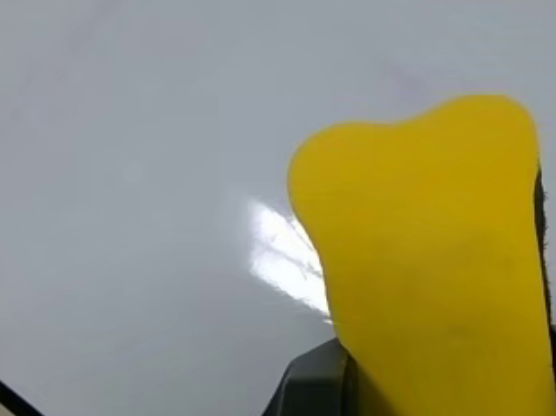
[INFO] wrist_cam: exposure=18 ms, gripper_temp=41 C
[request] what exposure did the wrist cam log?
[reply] 18 ms
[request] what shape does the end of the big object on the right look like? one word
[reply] bone
[request] i need the depth for the eraser seen at (445, 332)
Report lengths in centimetres. Just the number.
[reply] 8.1
[request] Compare the depth of the point at (537, 332) and the point at (329, 47); which is closer to the camera?
[reply] point at (537, 332)
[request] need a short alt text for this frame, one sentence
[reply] A yellow object with a dark fuzzy edge in front of a glossy pale surface with a bright reflection.
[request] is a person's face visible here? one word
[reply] no
